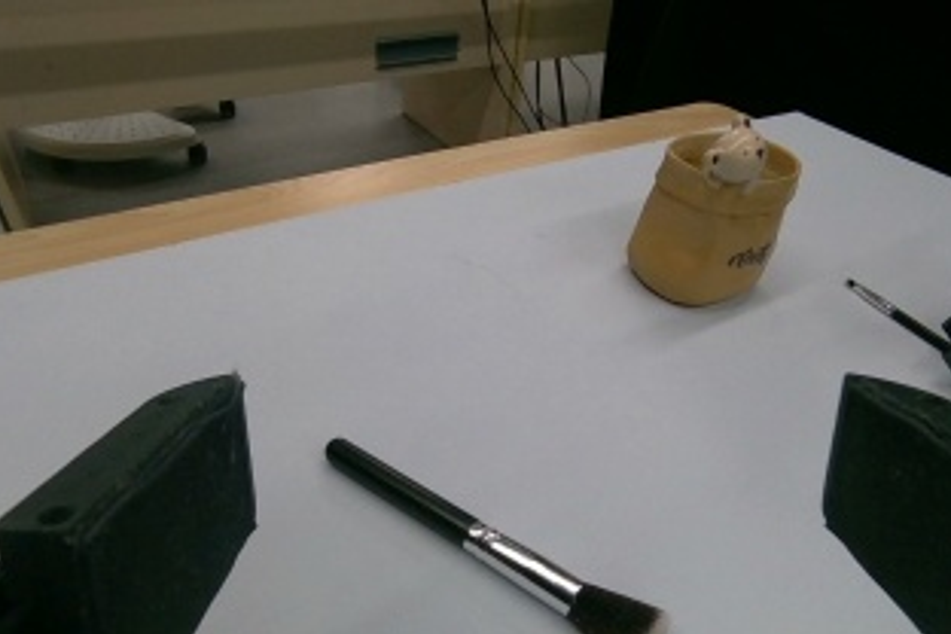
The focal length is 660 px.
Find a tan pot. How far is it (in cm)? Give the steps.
Pixel: (699, 251)
Opposite edges: (649, 192), (773, 243)
Span in the image = sqrt((773 - 649)^2 + (243 - 192)^2) = 134 px
Real span ≈ 7.4 cm
Distance from the camera = focal length * real span / span in the image = 660 * 7.4 / 134 = 36.4 cm
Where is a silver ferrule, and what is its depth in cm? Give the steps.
Pixel: (553, 586)
Opposite edges: (469, 530), (573, 599)
Span in the image = sqrt((573 - 469)^2 + (599 - 530)^2) = 125 px
Real span ≈ 4.5 cm
Distance from the camera = focal length * real span / span in the image = 660 * 4.5 / 125 = 23.8 cm
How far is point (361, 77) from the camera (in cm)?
151.5
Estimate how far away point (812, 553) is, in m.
0.261
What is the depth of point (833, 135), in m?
0.620
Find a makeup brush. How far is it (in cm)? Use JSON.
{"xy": [620, 623], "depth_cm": 22.1}
